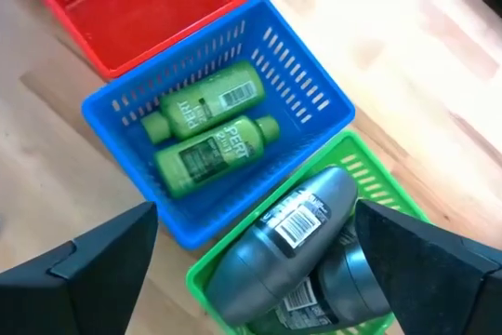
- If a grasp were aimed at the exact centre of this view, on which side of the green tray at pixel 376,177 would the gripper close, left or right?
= left
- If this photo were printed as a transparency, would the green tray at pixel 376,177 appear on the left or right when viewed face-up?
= right
